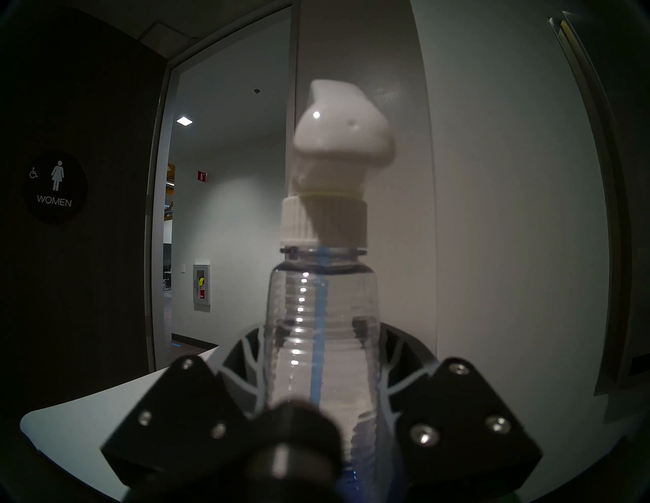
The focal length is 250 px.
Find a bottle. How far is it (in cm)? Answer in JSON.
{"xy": [321, 330], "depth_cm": 8.6}
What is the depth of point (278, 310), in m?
0.09
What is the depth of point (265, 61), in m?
1.71
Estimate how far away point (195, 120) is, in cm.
247.6
